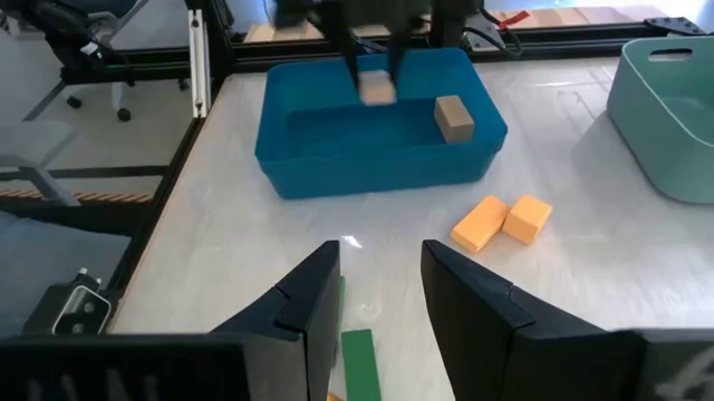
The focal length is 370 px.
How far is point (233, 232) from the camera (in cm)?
38.0
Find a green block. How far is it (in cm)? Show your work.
Position in the image: (358, 345)
Opposite edges: (345, 367), (376, 364)
Apparent size = √((376 − 345)² + (367 − 364)²) = 31 px
Real size ≈ 2.3 cm
Distance = focal length × real size / apparent size = 370 × 2.3 / 31 = 27.5 cm
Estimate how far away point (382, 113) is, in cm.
49.1
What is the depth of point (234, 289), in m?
0.34
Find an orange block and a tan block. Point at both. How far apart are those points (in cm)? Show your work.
Orange block: pixel (480, 226), depth ≈ 34.5 cm
Tan block: pixel (454, 121), depth ≈ 42.5 cm
Difference in the image plane ≈ 11.6 cm
Depth difference = 42.5 − 34.5 = 8.0 cm
Total distance = √(difference in the image plane² + depth difference²) = √(11.6² + 8.0²) = 14.1 cm
